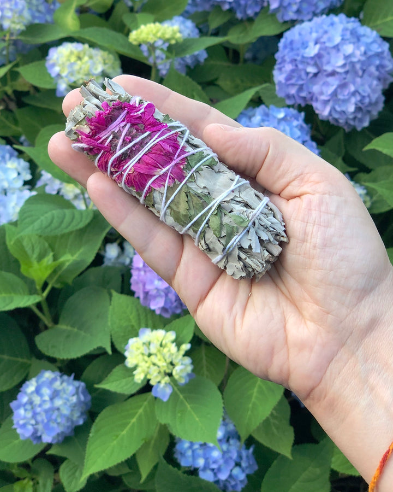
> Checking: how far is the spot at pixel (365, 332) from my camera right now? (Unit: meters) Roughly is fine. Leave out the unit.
0.53
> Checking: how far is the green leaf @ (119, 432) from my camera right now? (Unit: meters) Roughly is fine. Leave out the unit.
0.57
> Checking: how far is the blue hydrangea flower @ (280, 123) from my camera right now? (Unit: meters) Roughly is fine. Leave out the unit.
0.65
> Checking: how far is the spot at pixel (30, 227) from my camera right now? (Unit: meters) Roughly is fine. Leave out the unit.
0.59
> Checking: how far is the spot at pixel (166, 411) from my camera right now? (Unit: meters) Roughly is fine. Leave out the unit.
0.57
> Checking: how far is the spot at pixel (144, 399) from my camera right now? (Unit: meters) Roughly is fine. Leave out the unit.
0.59
